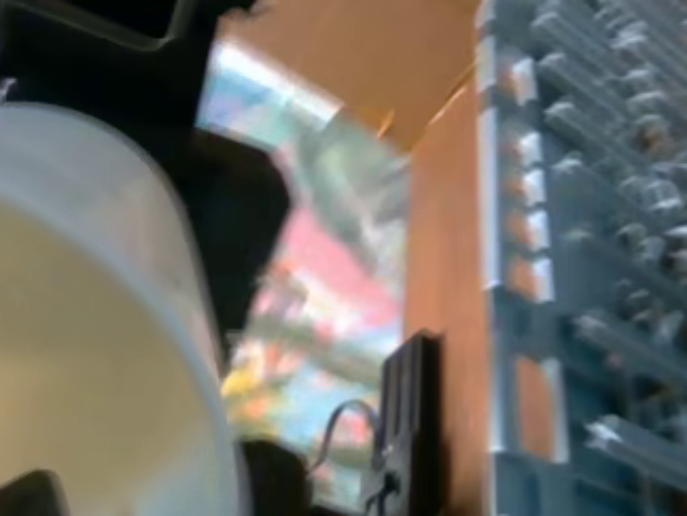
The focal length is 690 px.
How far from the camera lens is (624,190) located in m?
0.426

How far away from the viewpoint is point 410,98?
2.759ft

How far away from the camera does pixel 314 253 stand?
3.482 ft

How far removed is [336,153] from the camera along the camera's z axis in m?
0.919

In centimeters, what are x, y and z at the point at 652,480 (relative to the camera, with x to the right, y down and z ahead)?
(14.3, 10.3, 30.9)

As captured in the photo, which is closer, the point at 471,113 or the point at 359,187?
the point at 471,113

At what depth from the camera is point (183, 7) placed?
0.161m

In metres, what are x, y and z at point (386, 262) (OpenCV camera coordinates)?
(0.068, 0.007, 1.059)

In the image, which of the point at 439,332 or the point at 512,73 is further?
the point at 439,332

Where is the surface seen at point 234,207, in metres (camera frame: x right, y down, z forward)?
(-0.028, -0.013, 0.178)

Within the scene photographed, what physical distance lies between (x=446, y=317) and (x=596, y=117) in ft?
0.699

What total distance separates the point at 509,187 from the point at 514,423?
16.5cm

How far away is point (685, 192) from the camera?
1.229ft

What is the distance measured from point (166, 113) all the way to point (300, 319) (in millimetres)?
971

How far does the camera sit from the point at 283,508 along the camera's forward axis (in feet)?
1.389

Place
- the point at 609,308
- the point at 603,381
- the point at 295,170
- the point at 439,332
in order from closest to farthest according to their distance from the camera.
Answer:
the point at 603,381 < the point at 609,308 < the point at 439,332 < the point at 295,170

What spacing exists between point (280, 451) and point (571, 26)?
1.215 feet

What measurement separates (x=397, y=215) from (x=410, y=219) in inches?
8.17

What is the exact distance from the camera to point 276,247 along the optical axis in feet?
0.601

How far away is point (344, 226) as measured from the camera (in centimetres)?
100.9

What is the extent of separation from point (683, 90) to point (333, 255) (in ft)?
2.358

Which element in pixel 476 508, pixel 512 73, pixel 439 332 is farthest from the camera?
pixel 439 332

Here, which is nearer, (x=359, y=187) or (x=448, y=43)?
(x=448, y=43)
